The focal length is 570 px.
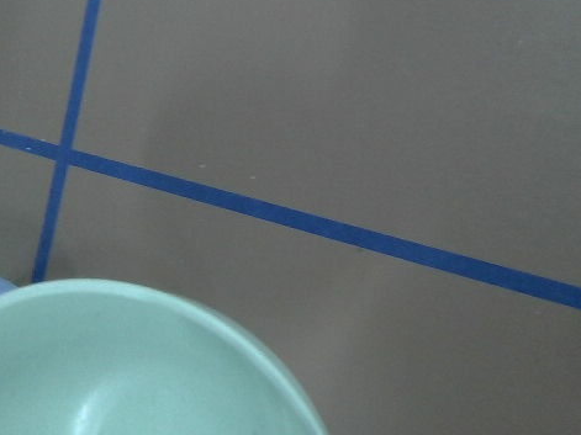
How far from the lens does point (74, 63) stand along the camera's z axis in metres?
0.357

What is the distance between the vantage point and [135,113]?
1.119ft

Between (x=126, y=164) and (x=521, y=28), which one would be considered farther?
(x=126, y=164)

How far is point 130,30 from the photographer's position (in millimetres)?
343

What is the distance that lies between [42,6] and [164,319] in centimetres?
27.8

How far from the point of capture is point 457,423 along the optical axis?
0.908 feet

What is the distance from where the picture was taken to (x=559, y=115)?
10.31 inches

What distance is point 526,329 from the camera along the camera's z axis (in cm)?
26.7

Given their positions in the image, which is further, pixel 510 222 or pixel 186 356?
pixel 510 222

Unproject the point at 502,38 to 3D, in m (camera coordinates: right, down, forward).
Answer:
(0.101, -0.085, 0.270)

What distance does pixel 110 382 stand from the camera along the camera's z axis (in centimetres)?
19.4

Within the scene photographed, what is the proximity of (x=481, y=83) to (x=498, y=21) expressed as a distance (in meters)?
0.030

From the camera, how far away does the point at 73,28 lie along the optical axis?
0.357 m

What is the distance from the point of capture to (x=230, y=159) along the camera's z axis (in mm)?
319

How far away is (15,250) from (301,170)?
201 millimetres

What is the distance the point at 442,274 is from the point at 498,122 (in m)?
0.078

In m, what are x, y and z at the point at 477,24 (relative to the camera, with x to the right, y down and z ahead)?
(0.090, -0.093, 0.273)

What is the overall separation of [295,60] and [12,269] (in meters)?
0.227

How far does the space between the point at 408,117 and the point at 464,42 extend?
4.4cm

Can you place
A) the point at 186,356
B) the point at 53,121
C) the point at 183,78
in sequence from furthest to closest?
the point at 53,121 → the point at 183,78 → the point at 186,356

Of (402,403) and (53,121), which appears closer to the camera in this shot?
(402,403)

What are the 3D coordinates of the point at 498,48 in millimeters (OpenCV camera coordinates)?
(99, -81, 270)

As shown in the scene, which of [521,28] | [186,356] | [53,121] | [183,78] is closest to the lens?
[186,356]
